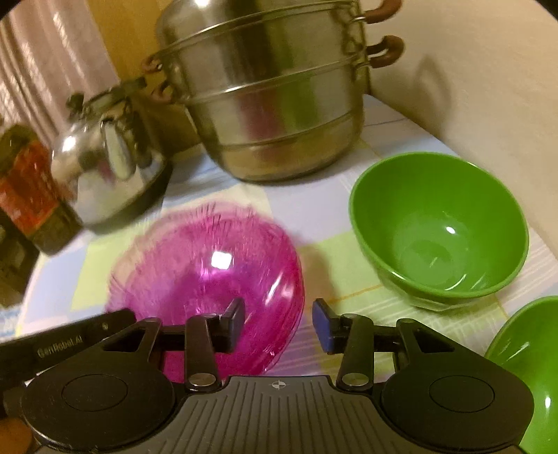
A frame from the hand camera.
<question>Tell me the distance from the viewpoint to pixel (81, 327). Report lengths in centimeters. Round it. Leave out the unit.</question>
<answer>12</answer>
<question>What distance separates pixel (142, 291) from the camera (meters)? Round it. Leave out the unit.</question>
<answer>0.24</answer>
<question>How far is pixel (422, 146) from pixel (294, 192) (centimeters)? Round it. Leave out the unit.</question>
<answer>22</answer>
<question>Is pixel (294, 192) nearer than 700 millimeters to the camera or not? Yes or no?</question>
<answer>yes</answer>
